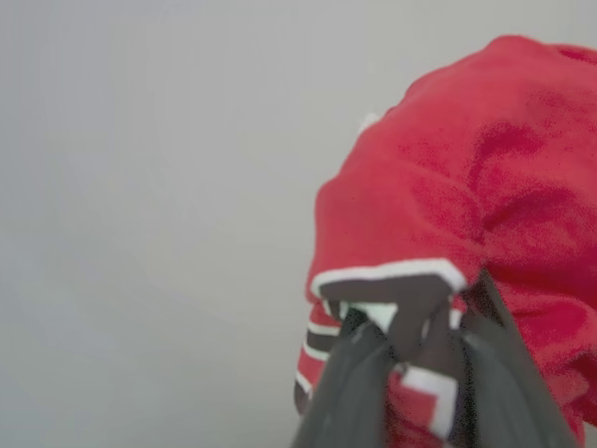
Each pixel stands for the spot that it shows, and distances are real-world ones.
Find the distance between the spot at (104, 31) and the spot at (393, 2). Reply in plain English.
Close to 283mm.
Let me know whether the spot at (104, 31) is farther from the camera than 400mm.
yep
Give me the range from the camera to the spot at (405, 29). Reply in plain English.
I'd say 434mm.
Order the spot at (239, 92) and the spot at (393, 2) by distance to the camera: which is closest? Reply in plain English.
Should be the spot at (393, 2).
